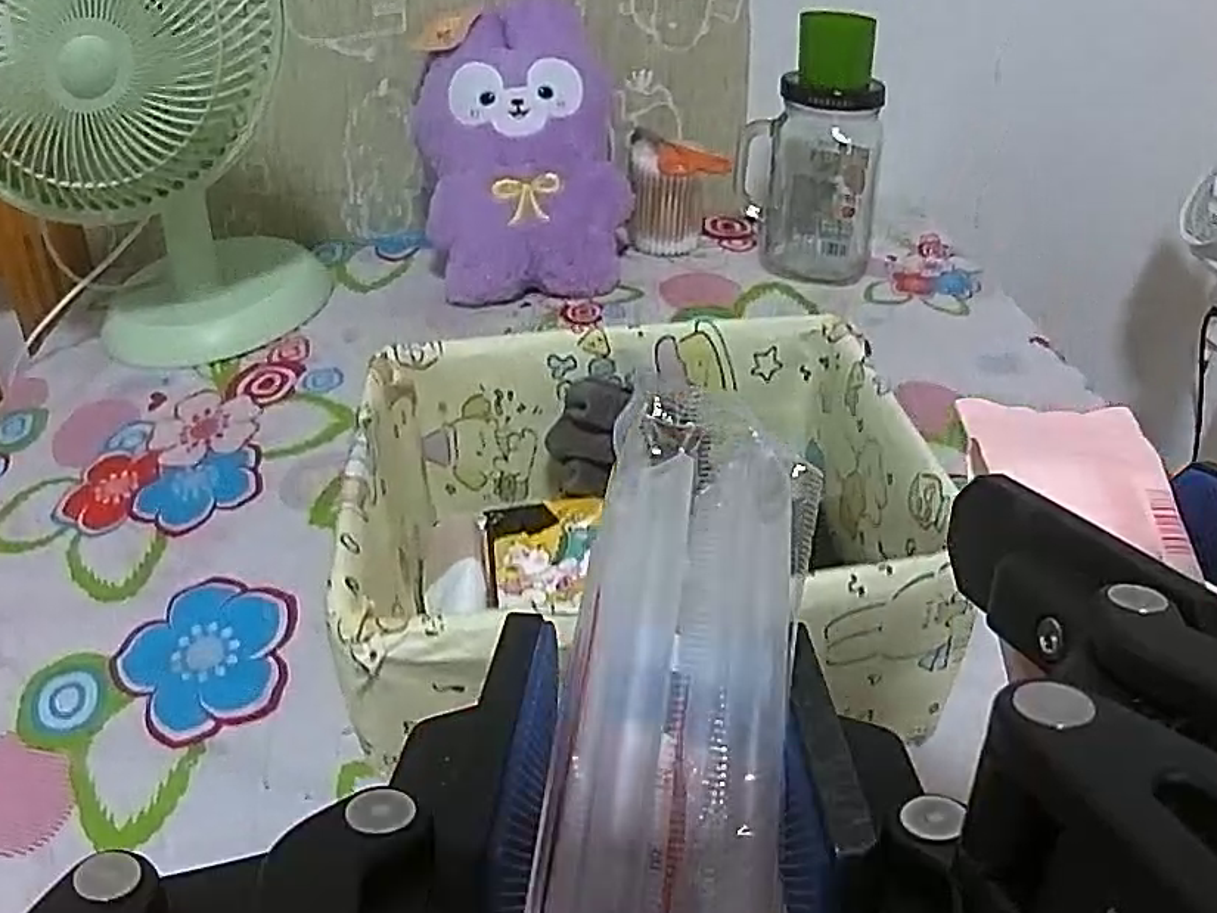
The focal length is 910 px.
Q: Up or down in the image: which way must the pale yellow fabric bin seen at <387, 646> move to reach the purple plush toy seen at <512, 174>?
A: up
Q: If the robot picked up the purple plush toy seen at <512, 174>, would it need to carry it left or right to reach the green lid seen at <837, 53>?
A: right
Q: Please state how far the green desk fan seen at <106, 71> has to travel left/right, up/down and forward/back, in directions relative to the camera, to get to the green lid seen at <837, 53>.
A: 40 cm to the right, then 6 cm up, then 16 cm forward
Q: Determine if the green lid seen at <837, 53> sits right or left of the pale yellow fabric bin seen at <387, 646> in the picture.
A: right
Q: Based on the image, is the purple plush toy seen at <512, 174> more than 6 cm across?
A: yes
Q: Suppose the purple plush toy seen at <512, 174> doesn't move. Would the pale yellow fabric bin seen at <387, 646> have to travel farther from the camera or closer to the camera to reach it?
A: farther
